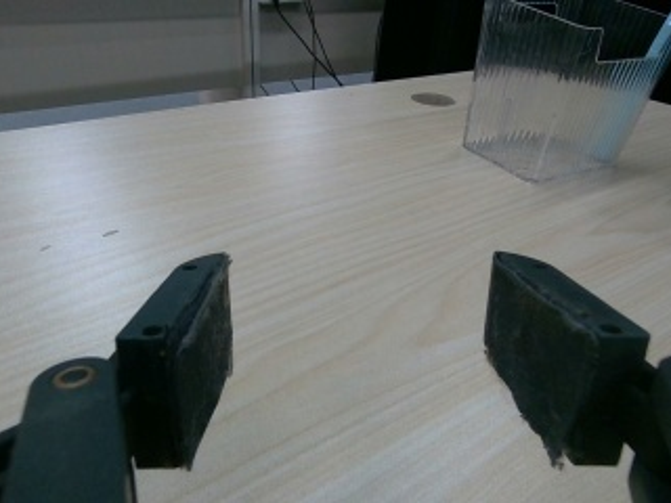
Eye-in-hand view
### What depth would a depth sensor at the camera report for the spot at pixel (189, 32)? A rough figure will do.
1469 millimetres

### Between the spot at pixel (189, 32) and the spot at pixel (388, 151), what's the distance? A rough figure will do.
1368 millimetres

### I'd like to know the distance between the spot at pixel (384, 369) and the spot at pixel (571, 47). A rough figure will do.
238 millimetres

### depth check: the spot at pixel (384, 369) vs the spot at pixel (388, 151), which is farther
the spot at pixel (388, 151)

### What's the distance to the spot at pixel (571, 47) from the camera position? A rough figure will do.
285 millimetres

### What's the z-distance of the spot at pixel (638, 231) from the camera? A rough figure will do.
295 millimetres

